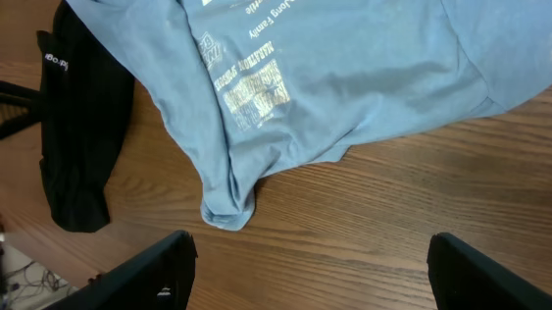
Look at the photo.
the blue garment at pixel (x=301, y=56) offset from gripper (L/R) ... 1.2 cm left.
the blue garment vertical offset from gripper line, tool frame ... 0.5 cm up.
